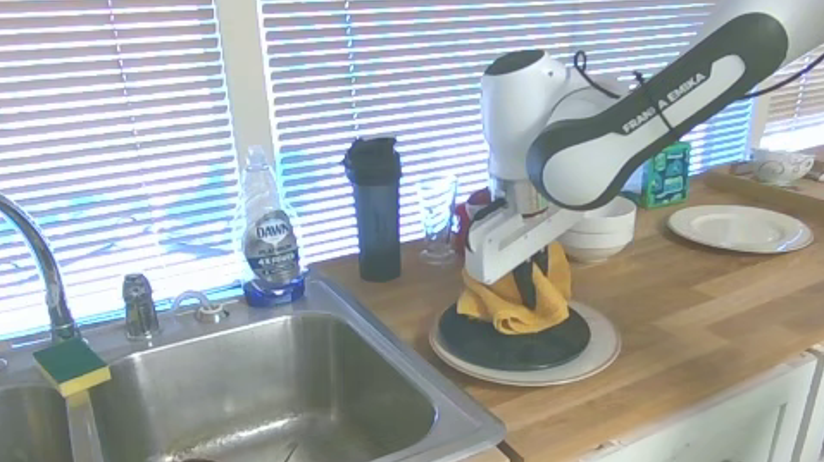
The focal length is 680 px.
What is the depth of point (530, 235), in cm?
86.9
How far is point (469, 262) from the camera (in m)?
0.85
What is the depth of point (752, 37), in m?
0.57
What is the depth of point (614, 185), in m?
0.67
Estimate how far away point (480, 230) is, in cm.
82.3
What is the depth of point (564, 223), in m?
0.91
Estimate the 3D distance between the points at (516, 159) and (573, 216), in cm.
16.7
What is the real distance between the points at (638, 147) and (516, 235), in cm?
23.3
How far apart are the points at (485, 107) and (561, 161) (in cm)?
14.2
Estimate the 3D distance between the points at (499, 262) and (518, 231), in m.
0.05
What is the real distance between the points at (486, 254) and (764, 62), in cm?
35.5
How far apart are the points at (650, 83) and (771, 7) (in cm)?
10.9
